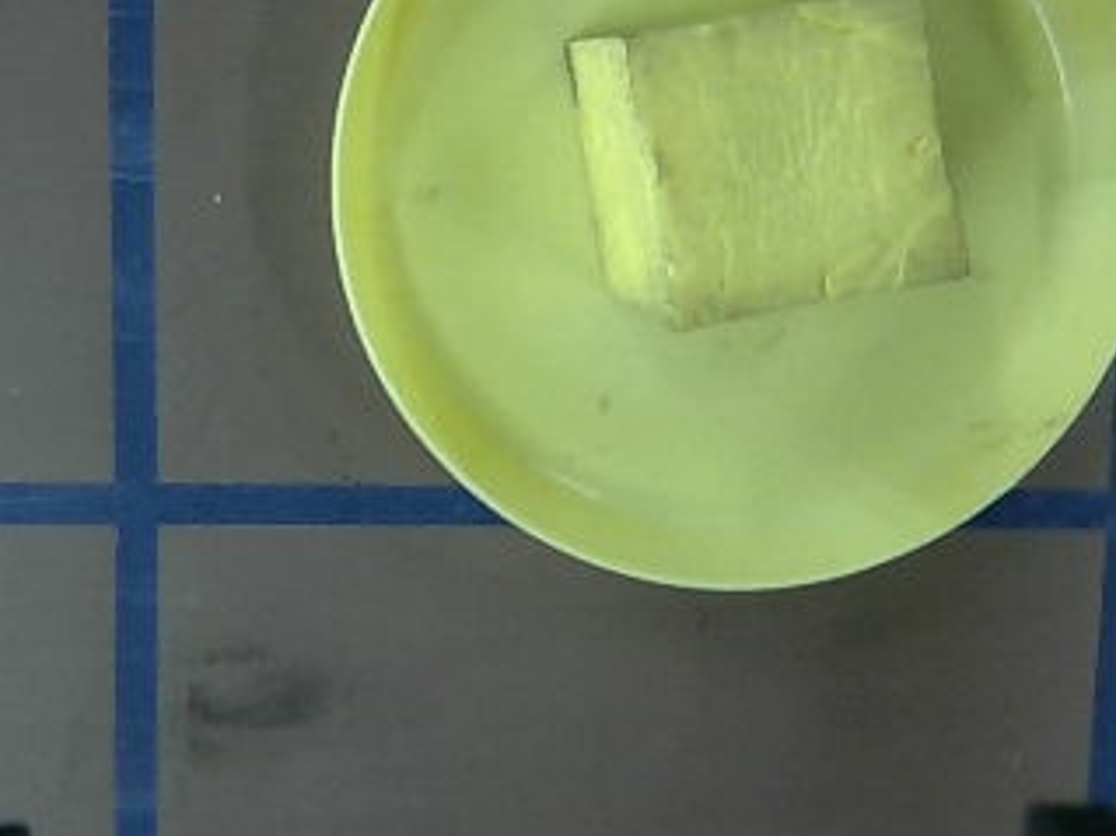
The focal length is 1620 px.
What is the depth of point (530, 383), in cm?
37.4
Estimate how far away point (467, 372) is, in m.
0.372
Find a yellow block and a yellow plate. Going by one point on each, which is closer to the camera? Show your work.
Yellow block: pixel (767, 155), depth ~ 32.6 cm
Yellow plate: pixel (495, 285), depth ~ 37.1 cm
Comparison: 32.6 < 37.1
Answer: yellow block
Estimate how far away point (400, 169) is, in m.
0.366
